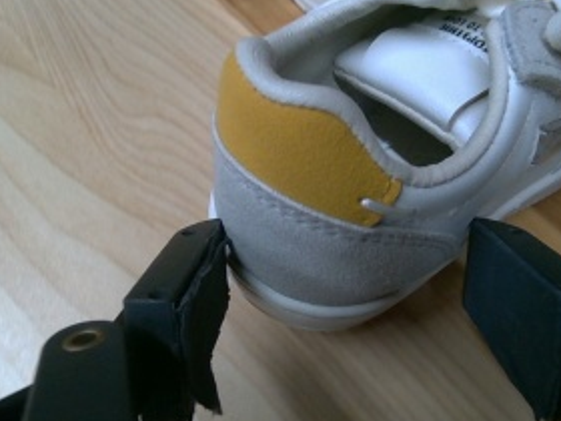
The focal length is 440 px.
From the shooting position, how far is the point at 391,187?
0.241 feet

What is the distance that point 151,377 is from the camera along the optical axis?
70 mm

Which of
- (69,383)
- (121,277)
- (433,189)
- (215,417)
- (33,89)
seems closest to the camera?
(69,383)

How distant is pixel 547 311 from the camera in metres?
0.066

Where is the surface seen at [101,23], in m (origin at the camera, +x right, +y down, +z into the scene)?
(-0.080, -0.084, 0.202)

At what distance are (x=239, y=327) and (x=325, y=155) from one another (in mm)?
75

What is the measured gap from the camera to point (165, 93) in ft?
0.587

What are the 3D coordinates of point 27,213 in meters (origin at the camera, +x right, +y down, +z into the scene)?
(-0.085, 0.001, 0.152)

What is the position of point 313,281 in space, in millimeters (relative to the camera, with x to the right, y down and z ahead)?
(7, 14, 86)

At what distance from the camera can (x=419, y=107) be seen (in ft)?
0.312

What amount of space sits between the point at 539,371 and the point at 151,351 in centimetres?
6.3

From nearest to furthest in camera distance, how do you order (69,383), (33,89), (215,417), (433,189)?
(69,383) → (433,189) → (215,417) → (33,89)

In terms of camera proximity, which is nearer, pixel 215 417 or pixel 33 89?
pixel 215 417

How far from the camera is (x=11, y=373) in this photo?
0.412 feet

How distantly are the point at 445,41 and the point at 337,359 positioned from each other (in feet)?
0.291

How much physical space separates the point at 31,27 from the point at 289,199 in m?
0.186

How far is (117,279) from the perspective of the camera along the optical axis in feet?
0.456

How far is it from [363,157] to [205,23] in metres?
0.156

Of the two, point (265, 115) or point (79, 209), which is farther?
point (79, 209)

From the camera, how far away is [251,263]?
0.303 feet

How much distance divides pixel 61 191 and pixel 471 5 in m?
0.140

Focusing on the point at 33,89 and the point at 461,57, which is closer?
the point at 461,57

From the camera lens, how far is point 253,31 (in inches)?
7.62
